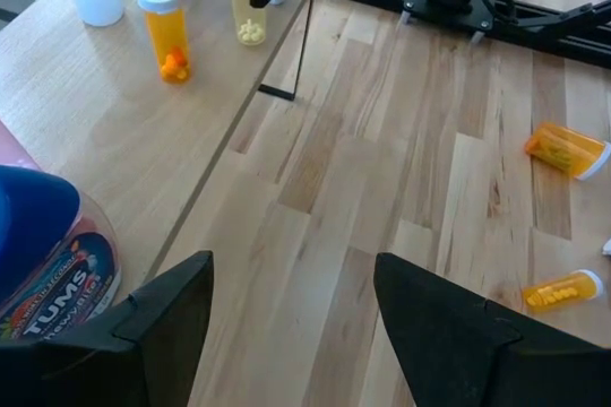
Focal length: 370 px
Input: If the orange pill bottle at (576,153) were slid sideways to the farther side edge of the photo, which edge would it reach, right or left?
Output: left
Input: If a detector's box slid from the orange white-capped bottle at (574,288) onto the blue-lidded bottle at (13,267) by mistake, did it slide right or left?
Output: left
Input: From the camera's viewpoint, should the orange pill bottle at (576,153) be moved left or right to close the sideways gap to the blue-lidded bottle at (13,267)?
Output: left
Input: After a top-bottom mirror of this image, would the orange white-capped bottle at (574,288) sit in the left or right half?
Output: right
Input: With equal real widths, which would appear wider in the image: the blue-lidded bottle at (13,267) or the orange white-capped bottle at (574,288)?
Output: the blue-lidded bottle
